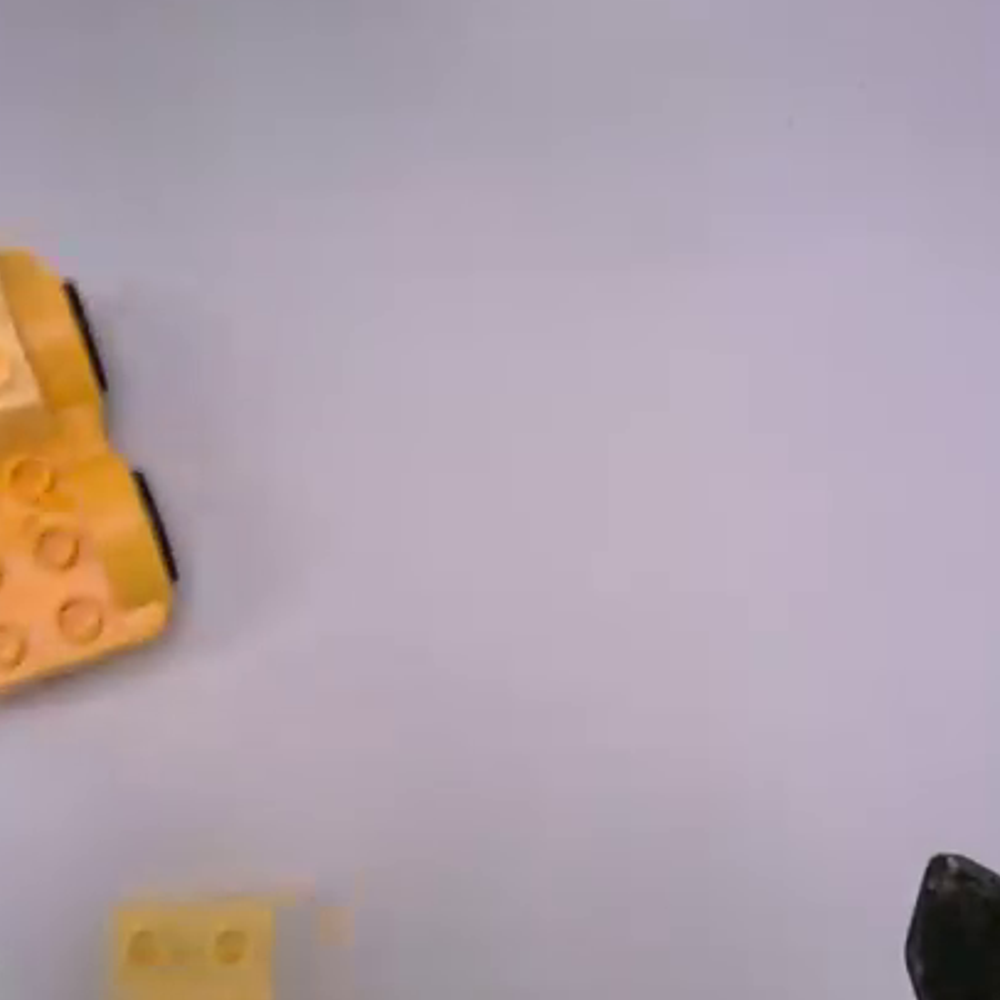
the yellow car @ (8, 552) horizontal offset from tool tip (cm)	left by 8.8
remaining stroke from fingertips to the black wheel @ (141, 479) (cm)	12.7
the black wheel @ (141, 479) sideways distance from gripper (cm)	left by 6.6
